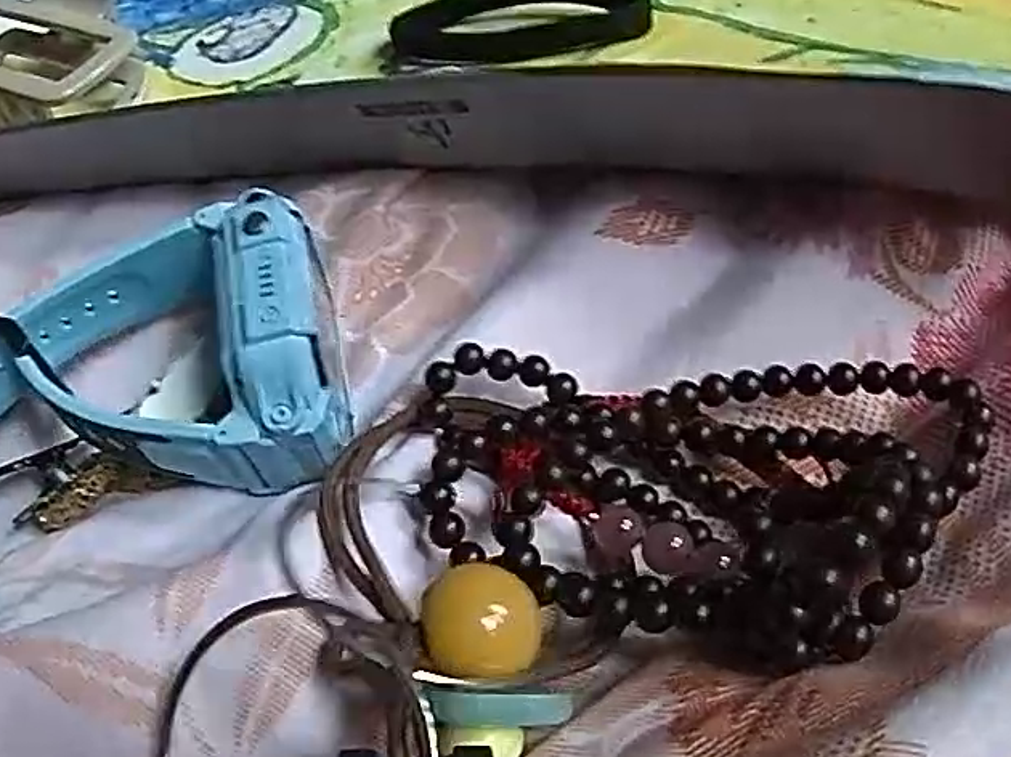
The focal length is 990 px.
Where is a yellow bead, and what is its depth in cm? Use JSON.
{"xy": [483, 623], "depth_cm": 13.3}
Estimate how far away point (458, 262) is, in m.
0.207
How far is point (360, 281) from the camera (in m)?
0.209
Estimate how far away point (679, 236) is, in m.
0.189
